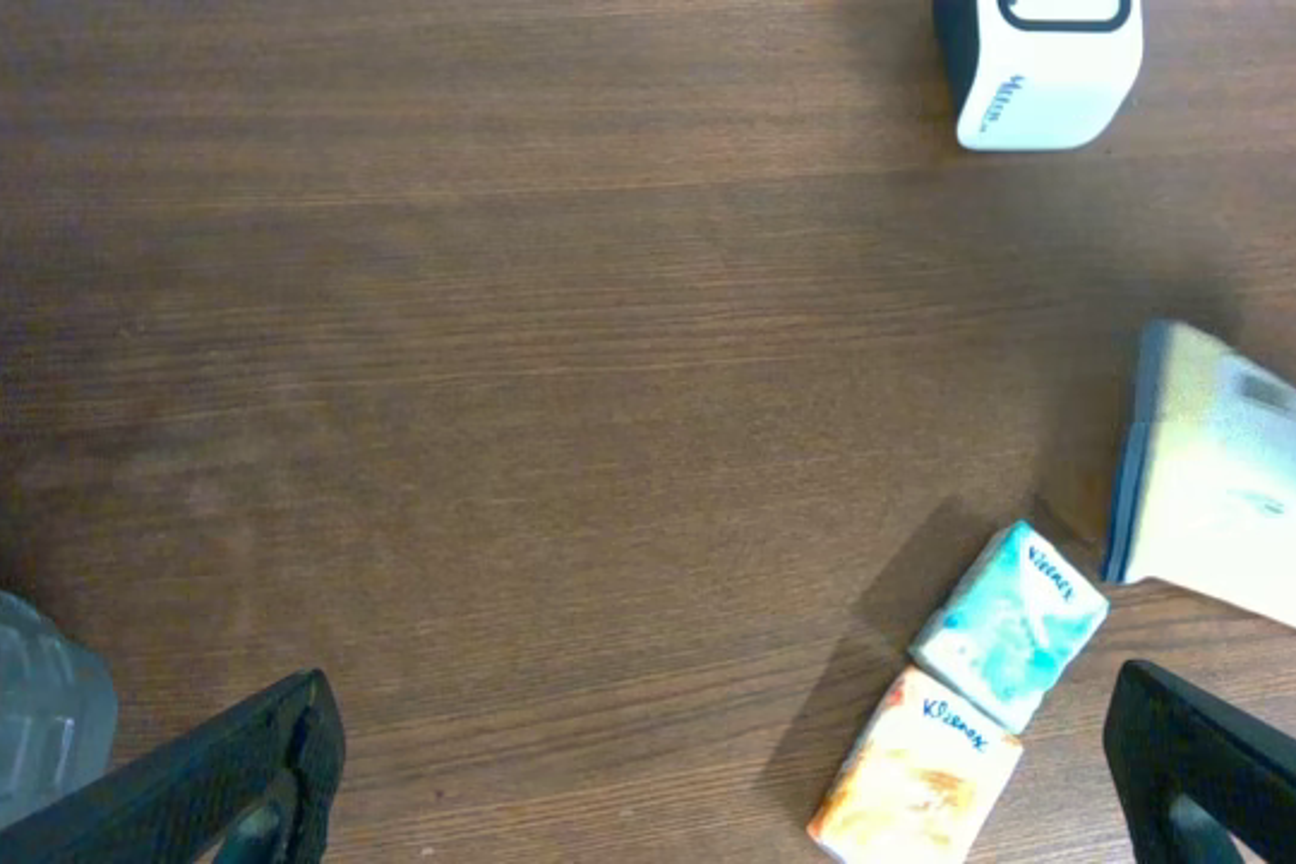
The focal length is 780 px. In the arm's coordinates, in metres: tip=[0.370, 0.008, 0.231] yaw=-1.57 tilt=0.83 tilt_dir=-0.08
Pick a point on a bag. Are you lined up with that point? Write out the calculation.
Bag: pixel (1268, 490)
Going straight down, the gripper lands at: (670, 726)
Error right in the picture ≈ 0.262 m
Error up in the picture ≈ 0.101 m
Picture right, in the arm's axes = (cos(yaw), sin(yaw)) = (cos(-1.57), sin(-1.57)) = (0.001, -1.000)
Picture up, in the arm's axes = (-sin(yaw), cos(yaw)) = (1.000, 0.001)
Move = error right × picture right + error up × picture up = 0.262 × (0.001, -1.000) + 0.101 × (1.000, 0.001) = (0.101, -0.262) m
Target = tip + move = (0.370, 0.008) + (0.101, -0.262) = (0.471, -0.254) m
Distance to move = √(0.101² + (-0.262)²) = 0.281 m
Lined up (within 0.02 m)? 0.281 ≥ 0.02, so no
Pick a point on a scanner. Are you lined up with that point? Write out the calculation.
Scanner: pixel (1042, 68)
Going straight down, the gripper lands at: (670, 726)
Error right in the picture ≈ 0.175 m
Error up in the picture ≈ 0.316 m
Picture right, in the arm's axes = (cos(yaw), sin(yaw)) = (cos(-1.57), sin(-1.57)) = (0.001, -1.000)
Picture up, in the arm's axes = (-sin(yaw), cos(yaw)) = (1.000, 0.001)
Move = error right × picture right + error up × picture up = 0.175 × (0.001, -1.000) + 0.316 × (1.000, 0.001) = (0.316, -0.175) m
Target = tip + move = (0.370, 0.008) + (0.316, -0.175) = (0.686, -0.167) m
Distance to move = √(0.316² + (-0.175)²) = 0.361 m
Lined up (within 0.02 m)? 0.361 ≥ 0.02, so no
